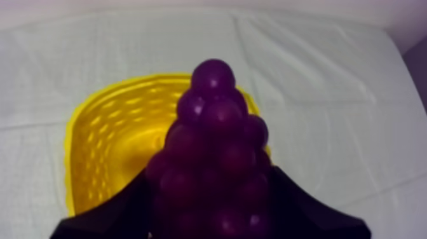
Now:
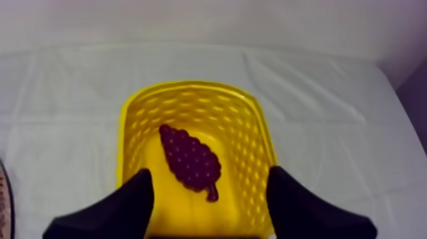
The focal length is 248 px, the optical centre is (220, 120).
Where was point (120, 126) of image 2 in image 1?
[67, 154]
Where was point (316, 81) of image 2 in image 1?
[320, 51]
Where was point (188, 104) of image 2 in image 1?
[159, 100]
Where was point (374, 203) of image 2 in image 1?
[379, 200]
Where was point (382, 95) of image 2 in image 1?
[392, 67]
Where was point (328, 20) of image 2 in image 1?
out of view
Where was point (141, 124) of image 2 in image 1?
[100, 131]
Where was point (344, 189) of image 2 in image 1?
[348, 186]
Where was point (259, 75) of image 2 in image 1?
[252, 45]
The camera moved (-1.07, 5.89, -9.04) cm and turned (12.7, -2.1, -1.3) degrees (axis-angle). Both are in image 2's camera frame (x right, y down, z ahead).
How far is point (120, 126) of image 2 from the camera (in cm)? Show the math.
Same point in image 1: (67, 154)
Lens distortion: too large to triangulate
Estimated depth ≈ 26.3 cm
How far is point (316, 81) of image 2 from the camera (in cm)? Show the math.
Same point in image 1: (320, 51)
Lens distortion: too large to triangulate
Estimated depth ≈ 53.7 cm
